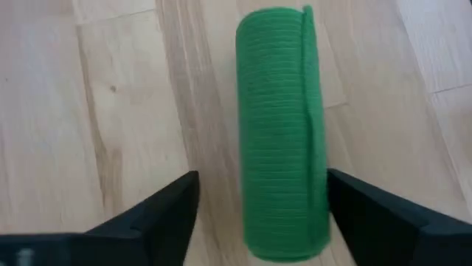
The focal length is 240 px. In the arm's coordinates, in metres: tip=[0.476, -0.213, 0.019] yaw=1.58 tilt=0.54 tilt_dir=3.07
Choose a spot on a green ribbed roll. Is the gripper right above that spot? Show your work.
Green ribbed roll: pixel (284, 133)
Going straight down, the gripper lands at: (260, 177)
Gap right in the image ≈ 0.006 m
Gap up in the image ≈ 0.016 m
Image right, in the arm's axes = (cos(yaw), sin(yaw)) = (cos(1.58), sin(1.58)) = (-0.009, 1.000)
Image up, in the arm's axes = (-sin(yaw), cos(yaw)) = (-1.000, -0.009)
Move = gap right × image right + gap up × image up = 0.006 × (-0.009, 1.000) + 0.016 × (-1.000, -0.009) = (-0.016, 0.006) m
Goal = tip + move = (0.476, -0.213) + (-0.016, 0.006) = (0.460, -0.207) m
Distance to move = √((-0.016)² + 0.006²) = 0.017 m
Lined up (within 0.02 m)? 0.017 < 0.02, so yes
